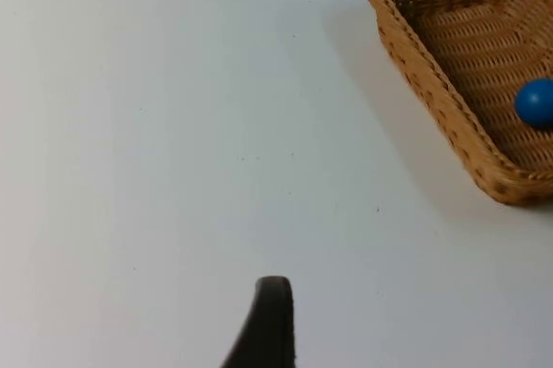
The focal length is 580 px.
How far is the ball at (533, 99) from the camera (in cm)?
51.8
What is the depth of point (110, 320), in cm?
41.2
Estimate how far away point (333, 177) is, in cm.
50.4
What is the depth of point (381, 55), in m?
0.609
